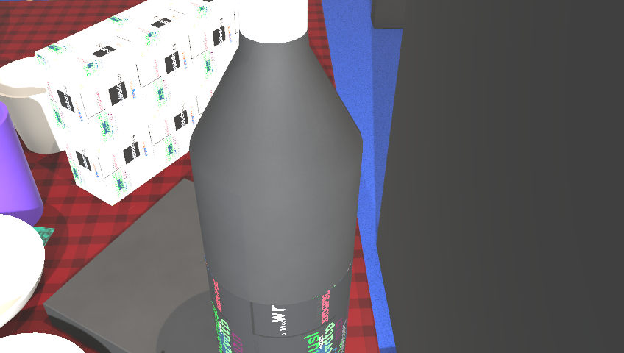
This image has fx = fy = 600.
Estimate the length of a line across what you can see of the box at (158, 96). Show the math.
Physical size ~ 16.2 cm
Endpoints: (120, 13), (185, 153)
Size in the image = sqrt((185 - 120)**2 + (153 - 13)**2) = 154 px
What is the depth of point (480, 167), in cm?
66.2
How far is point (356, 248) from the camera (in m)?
0.565
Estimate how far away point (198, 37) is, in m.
0.612
